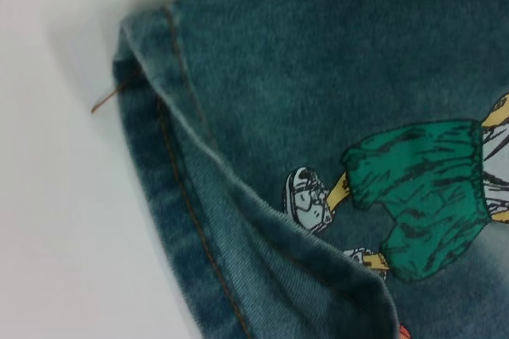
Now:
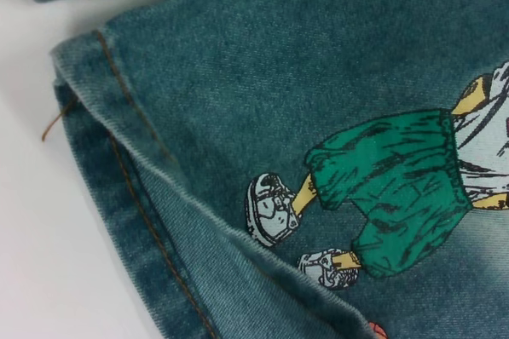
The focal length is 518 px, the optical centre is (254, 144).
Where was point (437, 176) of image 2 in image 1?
[463, 186]
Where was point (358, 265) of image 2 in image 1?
[386, 267]
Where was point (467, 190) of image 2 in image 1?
[488, 202]
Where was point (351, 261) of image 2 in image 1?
[380, 262]
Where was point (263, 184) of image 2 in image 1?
[300, 177]
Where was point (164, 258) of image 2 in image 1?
[202, 243]
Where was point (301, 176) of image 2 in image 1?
[336, 174]
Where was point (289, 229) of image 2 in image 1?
[323, 224]
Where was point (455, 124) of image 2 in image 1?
[484, 136]
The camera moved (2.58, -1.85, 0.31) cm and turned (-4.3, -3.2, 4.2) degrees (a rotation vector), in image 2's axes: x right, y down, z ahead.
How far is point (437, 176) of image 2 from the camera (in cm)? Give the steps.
Match in image 1: (463, 186)
Lens distortion: small
Corrected for the turn = (463, 186) rotated by (4.3, 3.2, -4.2) degrees = (498, 131)
Shift in x = 498 - 437 = 61 px
Pixels from centre = 498 - 254 = 244 px
Depth = (focal length * move right - pixels from centre * move ahead) / shift = (518 * 2.58 - 244 * 0.31) / 61 = (1336.44 - 75.64) / 61 = 1260.8 / 61 = 20.7 cm
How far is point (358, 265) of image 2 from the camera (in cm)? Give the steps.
Match in image 1: (386, 267)
Lens distortion: small
Corrected for the turn = (386, 267) rotated by (4.3, 3.2, -4.2) degrees = (422, 217)
Shift in x = 422 - 358 = 64 px
Pixels from centre = 422 - 254 = 168 px
Depth = (focal length * move right - pixels from centre * move ahead) / shift = (518 * 2.58 - 168 * 0.31) / 64 = (1336.44 - 52.08) / 64 = 1284.36 / 64 = 20.1 cm
